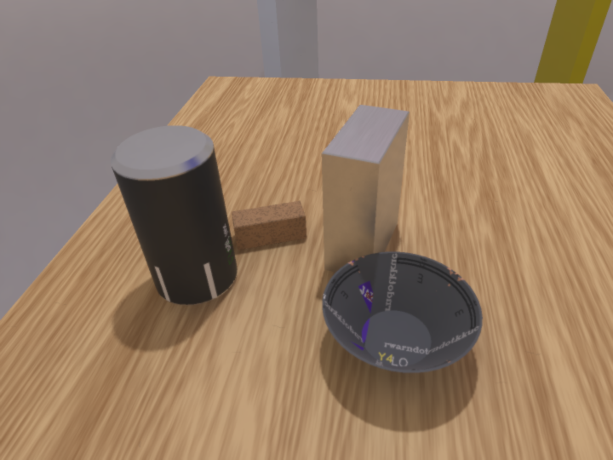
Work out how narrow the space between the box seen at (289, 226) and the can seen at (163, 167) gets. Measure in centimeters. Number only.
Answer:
1.0
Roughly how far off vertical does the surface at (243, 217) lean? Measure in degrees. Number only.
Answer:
90
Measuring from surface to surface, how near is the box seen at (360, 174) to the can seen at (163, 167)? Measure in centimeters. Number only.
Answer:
7.1
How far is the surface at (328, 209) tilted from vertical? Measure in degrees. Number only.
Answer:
0
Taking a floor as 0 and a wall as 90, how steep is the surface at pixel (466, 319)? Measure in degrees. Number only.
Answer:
54
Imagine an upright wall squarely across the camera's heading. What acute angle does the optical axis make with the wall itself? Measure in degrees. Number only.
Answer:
51
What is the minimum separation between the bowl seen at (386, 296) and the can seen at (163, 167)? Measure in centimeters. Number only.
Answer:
8.2
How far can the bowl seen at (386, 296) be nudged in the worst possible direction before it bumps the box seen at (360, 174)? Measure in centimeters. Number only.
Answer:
0.7
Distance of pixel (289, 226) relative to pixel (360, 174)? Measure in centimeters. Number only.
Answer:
10.9
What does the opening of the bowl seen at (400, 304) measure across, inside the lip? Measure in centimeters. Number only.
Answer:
9.7
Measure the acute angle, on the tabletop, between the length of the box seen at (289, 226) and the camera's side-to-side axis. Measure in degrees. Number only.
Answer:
12
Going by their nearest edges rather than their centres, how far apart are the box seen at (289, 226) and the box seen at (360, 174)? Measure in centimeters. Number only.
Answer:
2.9
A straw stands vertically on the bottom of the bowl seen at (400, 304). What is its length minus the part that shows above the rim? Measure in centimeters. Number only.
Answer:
3.4
